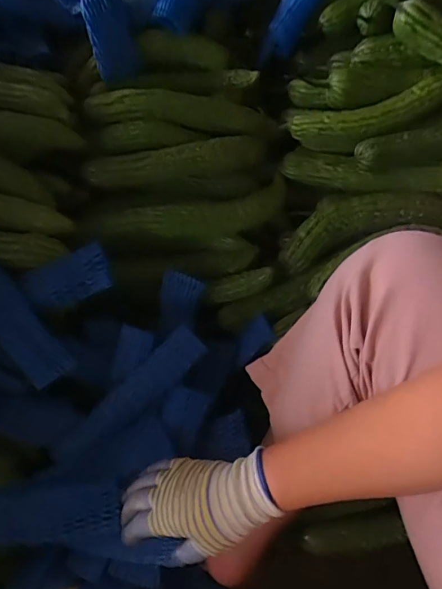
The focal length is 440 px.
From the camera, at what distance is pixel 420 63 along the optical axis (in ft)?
1.956

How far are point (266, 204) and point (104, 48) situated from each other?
31.4 cm

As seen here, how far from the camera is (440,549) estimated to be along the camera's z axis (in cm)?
39.3

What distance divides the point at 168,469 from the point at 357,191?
46.3cm

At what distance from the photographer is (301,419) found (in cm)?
45.2

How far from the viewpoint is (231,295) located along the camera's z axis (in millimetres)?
632

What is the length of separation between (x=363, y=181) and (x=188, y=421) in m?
0.407

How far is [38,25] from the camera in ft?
2.143

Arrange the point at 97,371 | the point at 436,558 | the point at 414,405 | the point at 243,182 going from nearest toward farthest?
1. the point at 414,405
2. the point at 436,558
3. the point at 97,371
4. the point at 243,182

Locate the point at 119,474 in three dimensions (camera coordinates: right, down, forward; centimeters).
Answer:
(-12.6, 22.2, 51.7)

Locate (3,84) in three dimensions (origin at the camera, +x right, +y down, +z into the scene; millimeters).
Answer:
(-281, -269, 563)

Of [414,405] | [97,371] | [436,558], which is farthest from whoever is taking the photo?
[97,371]

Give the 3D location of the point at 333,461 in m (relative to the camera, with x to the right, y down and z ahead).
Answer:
(0.089, 0.134, 0.346)

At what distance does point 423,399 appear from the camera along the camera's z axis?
31.0 cm

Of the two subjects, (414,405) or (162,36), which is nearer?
(414,405)

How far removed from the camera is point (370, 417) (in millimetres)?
341

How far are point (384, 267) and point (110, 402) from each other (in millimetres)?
367

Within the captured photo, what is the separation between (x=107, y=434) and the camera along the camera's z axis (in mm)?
540

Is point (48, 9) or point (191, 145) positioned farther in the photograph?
point (48, 9)

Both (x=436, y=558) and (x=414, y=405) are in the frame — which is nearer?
(x=414, y=405)

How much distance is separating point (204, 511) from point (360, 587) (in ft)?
1.019

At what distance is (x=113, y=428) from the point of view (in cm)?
54.4

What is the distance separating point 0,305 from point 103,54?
0.380 m
